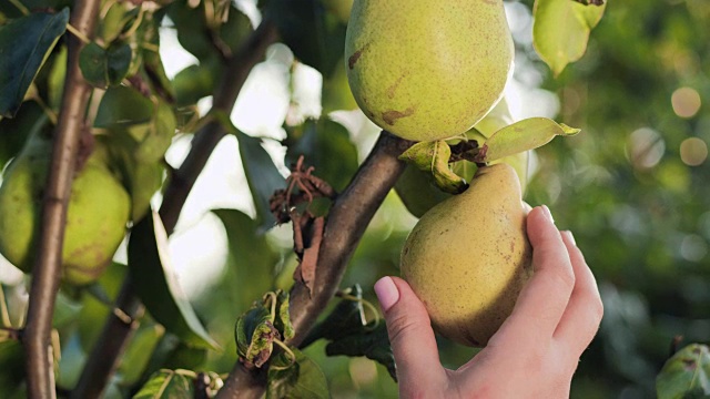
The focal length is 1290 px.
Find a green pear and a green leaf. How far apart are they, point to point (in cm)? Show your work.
Green pear: pixel (472, 256), depth: about 59.6 cm
Green leaf: pixel (162, 283), depth: about 75.9 cm
Difference in the image plane: about 16.9 cm
Depth difference = 75.9 - 59.6 = 16.3 cm
Total distance = sqrt(difference in the image plane^2 + depth difference^2) = sqrt(16.9^2 + 16.3^2) = 23.5 cm
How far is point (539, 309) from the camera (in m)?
0.586
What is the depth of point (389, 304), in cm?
61.5
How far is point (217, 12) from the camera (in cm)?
87.6
